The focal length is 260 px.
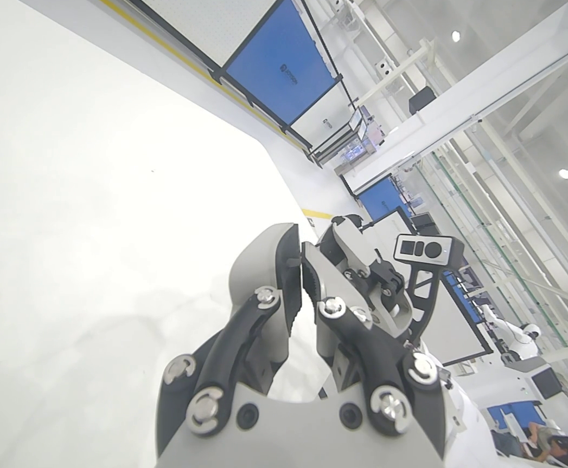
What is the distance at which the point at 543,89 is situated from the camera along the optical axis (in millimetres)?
2422

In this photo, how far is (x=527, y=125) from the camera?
2.958 meters

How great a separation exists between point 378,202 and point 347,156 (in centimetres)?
89.9

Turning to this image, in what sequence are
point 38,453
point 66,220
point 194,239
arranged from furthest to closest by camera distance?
1. point 194,239
2. point 66,220
3. point 38,453

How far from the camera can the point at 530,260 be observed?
12.188ft

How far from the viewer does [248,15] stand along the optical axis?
1857mm

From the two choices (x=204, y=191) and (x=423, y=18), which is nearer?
(x=204, y=191)

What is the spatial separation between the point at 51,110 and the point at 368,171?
350.6 cm

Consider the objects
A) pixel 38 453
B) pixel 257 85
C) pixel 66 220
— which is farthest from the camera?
pixel 257 85

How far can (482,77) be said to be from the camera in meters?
2.246

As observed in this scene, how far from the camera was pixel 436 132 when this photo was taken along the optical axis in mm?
2670

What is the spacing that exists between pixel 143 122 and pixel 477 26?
4048 mm

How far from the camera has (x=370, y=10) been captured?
3903 mm

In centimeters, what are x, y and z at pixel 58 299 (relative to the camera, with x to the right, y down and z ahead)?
(-16.5, 4.8, 18.5)

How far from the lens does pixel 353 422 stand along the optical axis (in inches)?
2.17

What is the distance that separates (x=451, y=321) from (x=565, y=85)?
3.052 metres

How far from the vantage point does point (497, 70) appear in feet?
7.034

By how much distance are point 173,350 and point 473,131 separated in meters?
4.701

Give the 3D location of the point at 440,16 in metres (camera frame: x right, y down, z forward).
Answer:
(2.041, -2.858, 3.146)

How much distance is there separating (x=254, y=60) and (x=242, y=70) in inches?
5.20

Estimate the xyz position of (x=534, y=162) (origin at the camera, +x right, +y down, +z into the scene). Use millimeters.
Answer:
(3369, -978, 3129)

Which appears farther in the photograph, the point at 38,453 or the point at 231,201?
the point at 231,201

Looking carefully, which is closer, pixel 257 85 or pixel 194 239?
pixel 194 239
